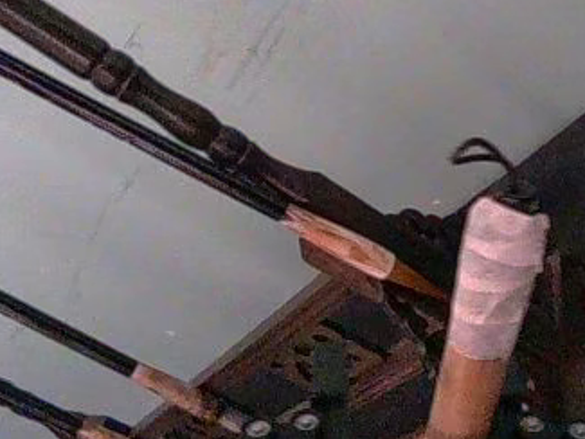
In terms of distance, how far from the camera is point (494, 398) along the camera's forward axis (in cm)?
14.3

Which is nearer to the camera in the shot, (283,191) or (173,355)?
(283,191)

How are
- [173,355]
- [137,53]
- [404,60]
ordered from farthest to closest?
[173,355] → [137,53] → [404,60]

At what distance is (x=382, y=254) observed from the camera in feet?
0.735

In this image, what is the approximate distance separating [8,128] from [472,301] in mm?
432

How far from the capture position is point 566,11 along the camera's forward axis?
1.073ft

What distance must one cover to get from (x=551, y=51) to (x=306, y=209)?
19.5cm

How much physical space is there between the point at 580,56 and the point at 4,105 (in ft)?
1.182

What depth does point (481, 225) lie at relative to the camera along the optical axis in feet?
0.416

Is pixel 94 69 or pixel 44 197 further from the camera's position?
pixel 44 197

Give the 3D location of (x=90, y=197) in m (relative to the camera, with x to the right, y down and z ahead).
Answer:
(-0.142, -0.018, 0.530)

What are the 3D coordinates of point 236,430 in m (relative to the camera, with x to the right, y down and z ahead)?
(-0.024, 0.094, 0.334)

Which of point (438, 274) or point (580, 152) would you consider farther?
point (580, 152)

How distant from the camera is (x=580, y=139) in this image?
0.347m

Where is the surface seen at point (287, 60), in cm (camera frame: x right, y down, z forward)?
(-0.3, -9.0, 39.4)

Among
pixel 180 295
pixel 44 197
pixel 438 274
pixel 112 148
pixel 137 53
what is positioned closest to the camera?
pixel 438 274

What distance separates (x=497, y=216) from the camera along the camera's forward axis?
0.408ft

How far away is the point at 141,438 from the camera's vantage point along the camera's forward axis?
39.4 centimetres

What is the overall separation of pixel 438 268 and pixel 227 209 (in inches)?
11.27

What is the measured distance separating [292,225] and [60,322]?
141 mm

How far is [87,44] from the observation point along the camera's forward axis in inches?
8.26

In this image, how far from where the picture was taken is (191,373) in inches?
26.99

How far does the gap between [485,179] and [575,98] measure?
8.0 centimetres
